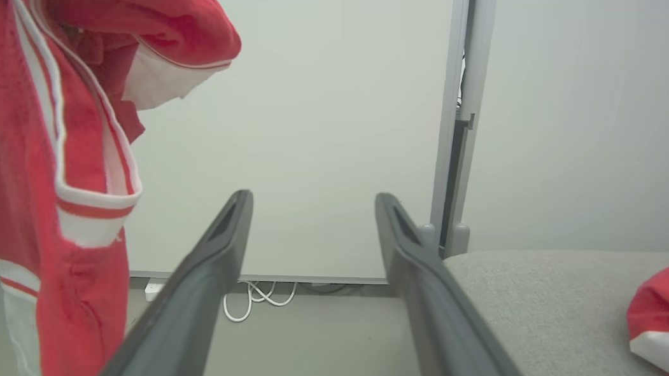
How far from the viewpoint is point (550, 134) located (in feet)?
2.19

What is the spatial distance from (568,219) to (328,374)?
648 millimetres

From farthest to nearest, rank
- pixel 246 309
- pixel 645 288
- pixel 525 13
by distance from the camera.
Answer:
1. pixel 246 309
2. pixel 525 13
3. pixel 645 288

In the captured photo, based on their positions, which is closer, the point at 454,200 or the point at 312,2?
the point at 312,2

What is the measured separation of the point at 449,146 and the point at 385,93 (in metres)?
0.19

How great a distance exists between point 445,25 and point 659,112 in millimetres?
481

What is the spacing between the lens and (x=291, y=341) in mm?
728

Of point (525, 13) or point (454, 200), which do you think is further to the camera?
point (454, 200)

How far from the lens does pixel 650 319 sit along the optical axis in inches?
10.30

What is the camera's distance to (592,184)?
704 mm

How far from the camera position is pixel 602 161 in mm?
683

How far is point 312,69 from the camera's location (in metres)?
0.64

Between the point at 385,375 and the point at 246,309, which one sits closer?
the point at 385,375

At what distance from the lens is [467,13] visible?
1.961 ft

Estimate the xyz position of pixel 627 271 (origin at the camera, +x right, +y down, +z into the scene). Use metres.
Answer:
(0.362, 0.104, 0.388)

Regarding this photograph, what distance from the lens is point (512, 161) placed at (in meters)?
0.69

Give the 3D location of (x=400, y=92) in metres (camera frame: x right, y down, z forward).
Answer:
(0.135, -0.199, 0.651)

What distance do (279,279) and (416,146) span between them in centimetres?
49.1

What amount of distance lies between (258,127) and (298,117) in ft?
0.31

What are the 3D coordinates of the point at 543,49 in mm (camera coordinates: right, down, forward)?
(404, -269, 607)

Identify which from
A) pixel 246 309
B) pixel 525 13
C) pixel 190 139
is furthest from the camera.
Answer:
pixel 246 309

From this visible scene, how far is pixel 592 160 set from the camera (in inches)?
26.90

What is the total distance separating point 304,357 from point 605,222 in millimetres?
762
